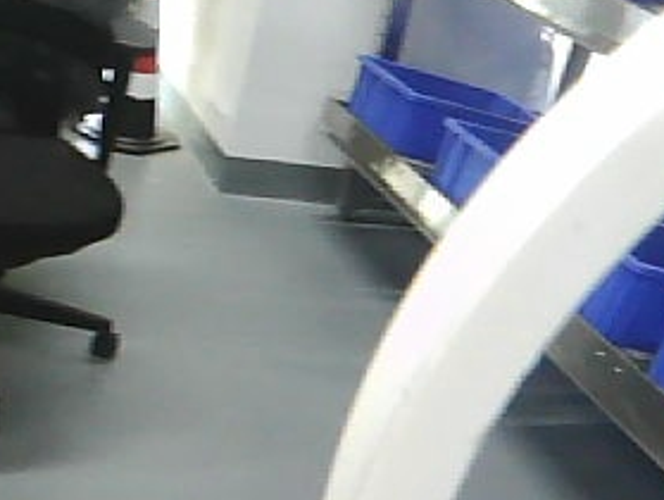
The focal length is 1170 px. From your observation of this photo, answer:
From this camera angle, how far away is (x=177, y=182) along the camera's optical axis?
132.56 inches

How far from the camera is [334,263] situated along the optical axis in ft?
10.097

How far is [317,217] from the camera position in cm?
334.5

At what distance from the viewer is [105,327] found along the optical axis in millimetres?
2314

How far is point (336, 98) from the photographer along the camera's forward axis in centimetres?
327.0

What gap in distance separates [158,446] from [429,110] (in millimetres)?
1089

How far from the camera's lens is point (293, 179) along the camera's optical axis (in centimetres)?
338.1

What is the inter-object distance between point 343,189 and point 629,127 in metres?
3.323

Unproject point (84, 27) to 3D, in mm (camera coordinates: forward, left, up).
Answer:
(2233, 462, 416)

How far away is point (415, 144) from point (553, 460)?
2.698 ft

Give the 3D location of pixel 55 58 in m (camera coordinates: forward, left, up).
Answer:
(2.260, 0.522, 0.363)

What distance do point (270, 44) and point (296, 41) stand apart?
0.232 feet

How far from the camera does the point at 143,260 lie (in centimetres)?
283.3

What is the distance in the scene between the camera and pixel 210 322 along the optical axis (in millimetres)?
2612

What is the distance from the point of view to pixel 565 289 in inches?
3.34

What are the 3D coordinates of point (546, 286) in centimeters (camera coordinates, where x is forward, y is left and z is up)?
(8.4, -1.5, -0.3)
